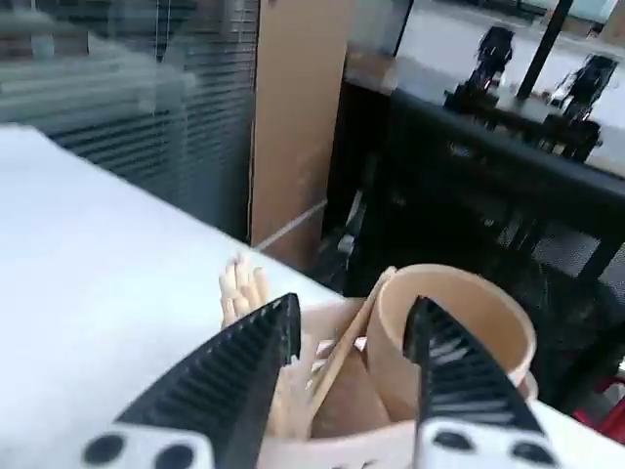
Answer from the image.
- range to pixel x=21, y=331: 35 centimetres.
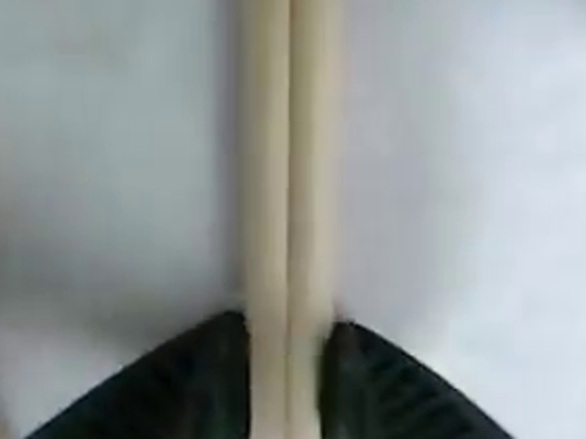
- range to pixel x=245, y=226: 13 centimetres.
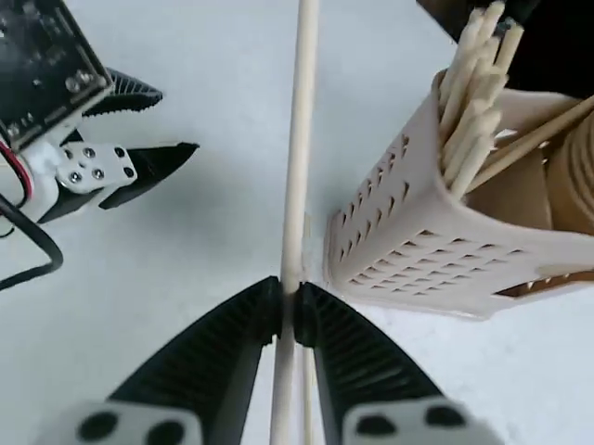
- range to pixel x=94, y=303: 26 centimetres.
